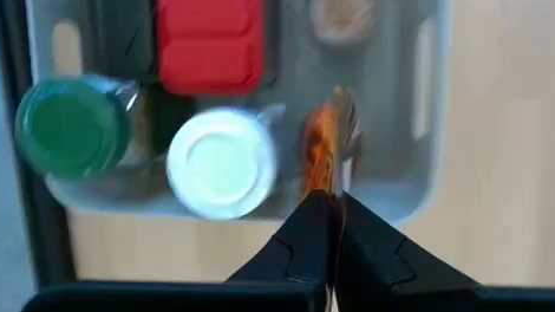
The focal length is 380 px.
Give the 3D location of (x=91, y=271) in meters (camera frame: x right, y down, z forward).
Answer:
(-0.142, 0.088, 0.298)

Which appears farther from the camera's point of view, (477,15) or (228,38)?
(477,15)

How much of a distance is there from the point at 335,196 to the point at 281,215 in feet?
0.31

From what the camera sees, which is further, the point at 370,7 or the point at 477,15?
the point at 477,15

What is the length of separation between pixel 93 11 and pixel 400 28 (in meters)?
0.18

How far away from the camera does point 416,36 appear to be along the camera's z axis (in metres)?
0.24

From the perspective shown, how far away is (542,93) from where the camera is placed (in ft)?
0.77

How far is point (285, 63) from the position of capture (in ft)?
0.82

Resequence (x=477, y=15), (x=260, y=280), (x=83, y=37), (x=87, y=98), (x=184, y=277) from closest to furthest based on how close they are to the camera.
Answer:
1. (x=260, y=280)
2. (x=87, y=98)
3. (x=83, y=37)
4. (x=477, y=15)
5. (x=184, y=277)

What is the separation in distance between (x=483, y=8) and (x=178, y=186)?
0.21 metres

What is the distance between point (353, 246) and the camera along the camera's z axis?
0.07 meters

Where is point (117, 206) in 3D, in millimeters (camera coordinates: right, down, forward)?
(-84, 26, 204)

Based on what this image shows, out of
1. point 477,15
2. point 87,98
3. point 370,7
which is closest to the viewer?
point 87,98

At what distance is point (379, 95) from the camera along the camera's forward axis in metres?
0.25

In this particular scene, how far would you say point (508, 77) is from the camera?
23.7 cm

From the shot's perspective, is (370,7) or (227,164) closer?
(227,164)

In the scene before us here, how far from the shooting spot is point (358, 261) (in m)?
0.07

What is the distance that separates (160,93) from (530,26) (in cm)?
22.6

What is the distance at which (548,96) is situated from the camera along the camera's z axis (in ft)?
0.77

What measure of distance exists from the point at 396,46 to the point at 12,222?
30.9cm

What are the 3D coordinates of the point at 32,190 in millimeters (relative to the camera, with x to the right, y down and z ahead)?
(-175, 25, 277)

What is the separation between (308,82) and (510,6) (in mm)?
134

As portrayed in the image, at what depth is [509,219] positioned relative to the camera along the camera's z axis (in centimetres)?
25.4
